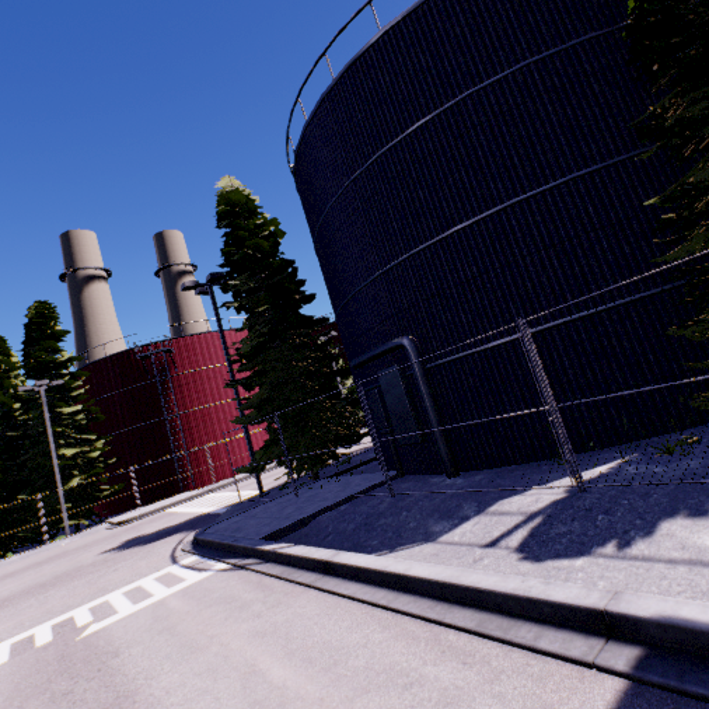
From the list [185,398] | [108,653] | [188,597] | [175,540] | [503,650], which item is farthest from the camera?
[185,398]

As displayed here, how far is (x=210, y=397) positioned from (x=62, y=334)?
11.8 meters

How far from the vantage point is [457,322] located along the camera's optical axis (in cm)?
1154

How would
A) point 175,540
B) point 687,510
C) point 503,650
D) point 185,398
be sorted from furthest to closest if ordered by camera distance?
1. point 185,398
2. point 175,540
3. point 687,510
4. point 503,650

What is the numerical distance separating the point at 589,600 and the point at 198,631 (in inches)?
241

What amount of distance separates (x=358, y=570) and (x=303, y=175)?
1381 centimetres

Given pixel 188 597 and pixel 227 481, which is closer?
pixel 188 597

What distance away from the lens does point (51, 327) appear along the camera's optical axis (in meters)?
34.8

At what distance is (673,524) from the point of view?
227 inches

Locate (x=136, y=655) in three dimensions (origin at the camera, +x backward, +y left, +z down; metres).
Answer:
(-7.55, 3.34, 4.62)

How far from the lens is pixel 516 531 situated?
7505 mm

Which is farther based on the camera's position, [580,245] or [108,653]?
[580,245]

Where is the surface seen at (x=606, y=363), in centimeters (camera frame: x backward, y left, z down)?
(-972, -563, 18)

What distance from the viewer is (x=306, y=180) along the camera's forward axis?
16.3 m

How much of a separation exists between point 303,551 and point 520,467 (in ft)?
17.3

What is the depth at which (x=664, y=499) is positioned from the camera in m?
6.26

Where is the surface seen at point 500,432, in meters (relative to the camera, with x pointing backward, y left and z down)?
(-11.12, -3.67, 1.90)

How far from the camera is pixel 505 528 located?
7.75 m

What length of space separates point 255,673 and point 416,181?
1085 centimetres

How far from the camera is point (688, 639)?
3527 mm

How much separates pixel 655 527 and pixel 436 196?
8.74 m

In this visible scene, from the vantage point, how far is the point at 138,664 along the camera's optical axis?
7.15m

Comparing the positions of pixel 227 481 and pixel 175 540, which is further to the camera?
pixel 227 481
